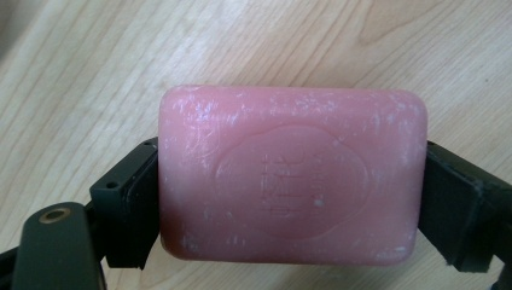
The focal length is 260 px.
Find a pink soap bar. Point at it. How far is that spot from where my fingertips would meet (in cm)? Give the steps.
Where the fingertips would meet: at (279, 160), depth ≈ 11.2 cm
Pink soap bar: at (292, 162), depth ≈ 6.8 cm
Forward = object depth - fingertip depth = 6.8 - 11.2 = -4.4 cm
Right of the fingertips ≈ -0.1 cm
Down from the fingertips ≈ -0.2 cm
Total distance = √(forward² + right² + down²) = √((-4.4)² + (-0.1)² + (-0.2)²) = 4.4 cm
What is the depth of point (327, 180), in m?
0.068
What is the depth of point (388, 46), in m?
0.103
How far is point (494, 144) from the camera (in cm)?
11.1
